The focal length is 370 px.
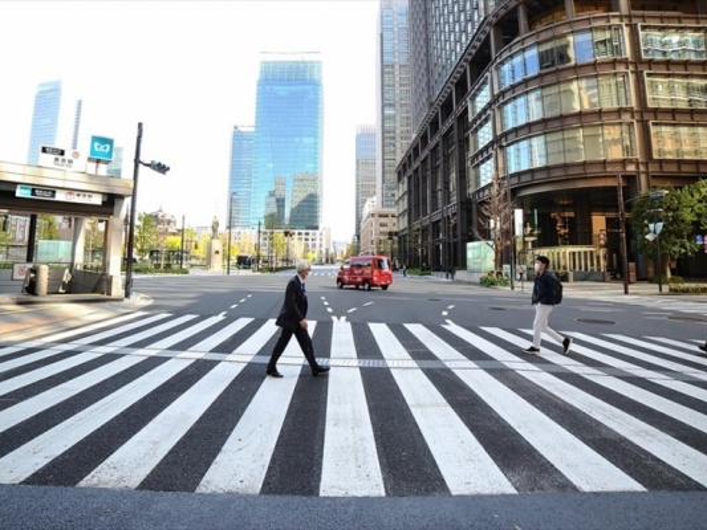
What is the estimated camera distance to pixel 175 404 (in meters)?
4.46

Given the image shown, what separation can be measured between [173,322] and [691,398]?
444 inches

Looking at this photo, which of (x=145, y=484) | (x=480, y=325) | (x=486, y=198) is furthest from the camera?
(x=486, y=198)

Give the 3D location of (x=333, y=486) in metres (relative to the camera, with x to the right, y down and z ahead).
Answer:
(-0.16, 1.72, 2.84)

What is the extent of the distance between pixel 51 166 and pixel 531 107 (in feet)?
130

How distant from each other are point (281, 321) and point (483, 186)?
4381 centimetres

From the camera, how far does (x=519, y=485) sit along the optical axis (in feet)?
9.82

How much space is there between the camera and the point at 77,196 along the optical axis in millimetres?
13679

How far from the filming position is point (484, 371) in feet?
20.9

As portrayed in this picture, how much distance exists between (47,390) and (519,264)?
134ft

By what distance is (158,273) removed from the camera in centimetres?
4212

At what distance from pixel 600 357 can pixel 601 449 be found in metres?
4.80

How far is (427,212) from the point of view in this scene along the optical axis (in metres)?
70.5

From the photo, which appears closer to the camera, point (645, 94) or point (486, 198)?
point (645, 94)

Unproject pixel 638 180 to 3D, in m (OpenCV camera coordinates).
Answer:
(24.99, -7.39, 33.56)

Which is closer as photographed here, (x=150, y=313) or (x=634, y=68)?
(x=150, y=313)

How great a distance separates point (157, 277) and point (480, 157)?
130 ft

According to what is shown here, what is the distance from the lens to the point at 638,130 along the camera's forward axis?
33.9 m

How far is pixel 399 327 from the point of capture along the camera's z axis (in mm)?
10612

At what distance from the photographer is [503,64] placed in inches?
1601

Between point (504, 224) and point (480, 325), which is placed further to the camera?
point (504, 224)

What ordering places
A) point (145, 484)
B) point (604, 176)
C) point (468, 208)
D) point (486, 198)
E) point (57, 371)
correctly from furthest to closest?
1. point (468, 208)
2. point (486, 198)
3. point (604, 176)
4. point (57, 371)
5. point (145, 484)

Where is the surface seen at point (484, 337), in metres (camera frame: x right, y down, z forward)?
(3.33, 1.85, 9.55)
